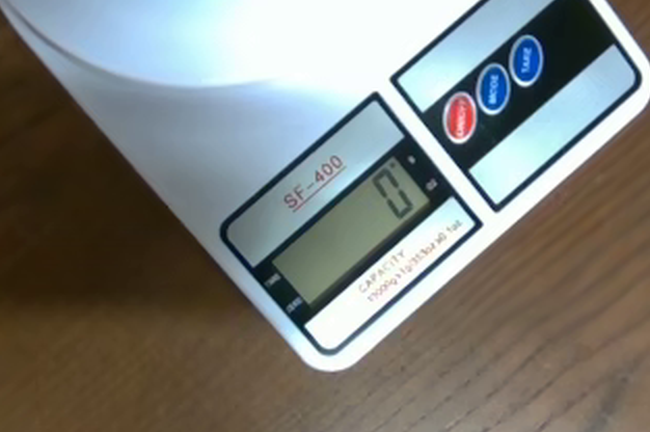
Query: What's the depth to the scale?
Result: 8.4 inches.
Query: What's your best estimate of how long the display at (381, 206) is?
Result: 2.0 inches.
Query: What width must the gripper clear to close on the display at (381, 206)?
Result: 0.8 inches.
